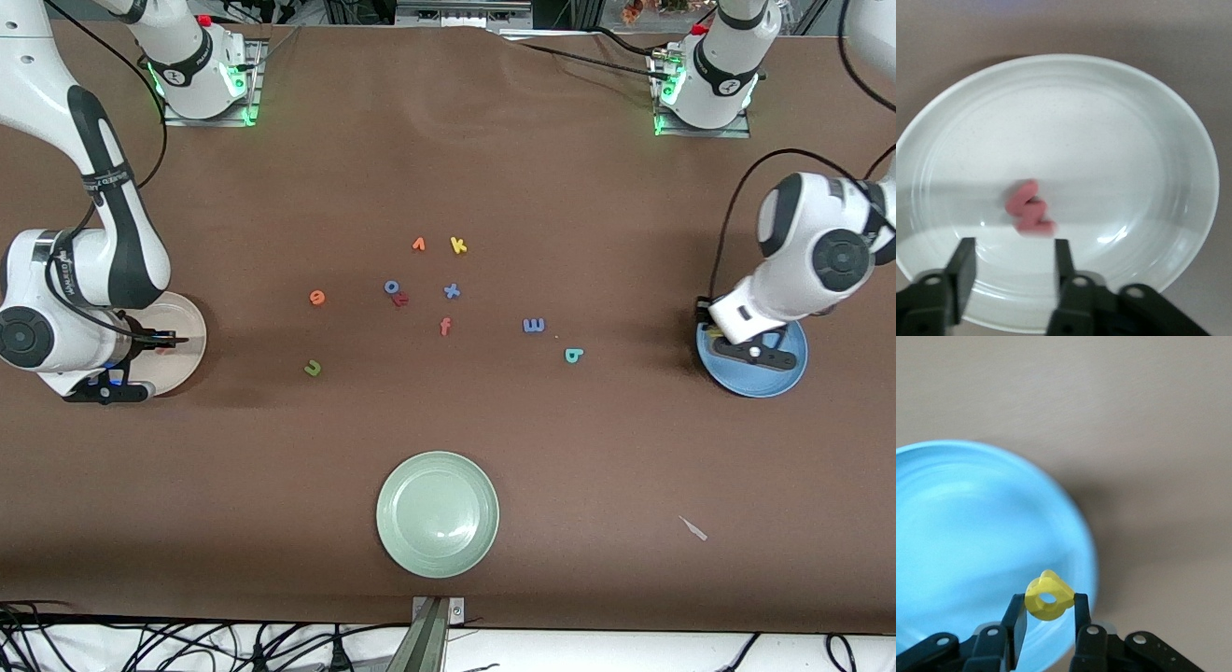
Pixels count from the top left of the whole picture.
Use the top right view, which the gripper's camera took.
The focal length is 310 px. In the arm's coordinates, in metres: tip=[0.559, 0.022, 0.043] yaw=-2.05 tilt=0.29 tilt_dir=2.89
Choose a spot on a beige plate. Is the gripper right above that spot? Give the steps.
Beige plate: pixel (938, 134)
Spot straight below the gripper: (1014, 211)
Gap right in the picture ≈ -0.040 m
Gap up in the picture ≈ 0.057 m
Picture right, in the arm's axes = (cos(yaw), sin(yaw)) = (cos(-2.05), sin(-2.05)) = (-0.461, -0.887)
Picture up, in the arm's axes = (-sin(yaw), cos(yaw)) = (0.887, -0.461)
Move = gap right · picture right + gap up · picture up = -0.040 · (-0.461, -0.887) + 0.057 · (0.887, -0.461) = (0.069, 0.009) m
Goal = tip + move = (0.559, 0.022) + (0.069, 0.009) = (0.628, 0.031) m
Distance to move = √(0.069² + 0.009²) = 0.070 m
Lined up (within 0.02 m)? 0.070 ≥ 0.02, so no
